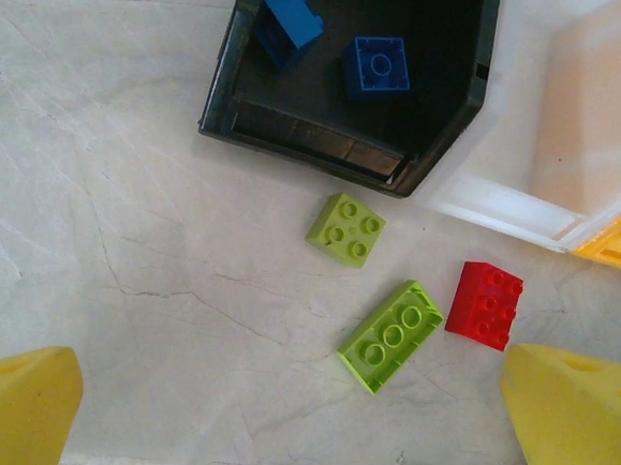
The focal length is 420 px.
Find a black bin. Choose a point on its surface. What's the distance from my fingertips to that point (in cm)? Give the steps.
Where the fingertips would meet: pixel (290, 368), depth: about 9.3 cm
Black bin: pixel (272, 123), depth: about 20.1 cm
Forward = object depth - fingertip depth = 20.1 - 9.3 = 10.8 cm
Right of the fingertips: about -0.7 cm
Down from the fingertips: about -7.6 cm
Distance = sqrt(forward^2 + right^2 + down^2) = sqrt(10.8^2 + (-0.7)^2 + (-7.6)^2) = 13.2 cm
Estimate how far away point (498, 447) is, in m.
0.275
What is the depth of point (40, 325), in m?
0.204
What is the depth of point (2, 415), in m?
0.070
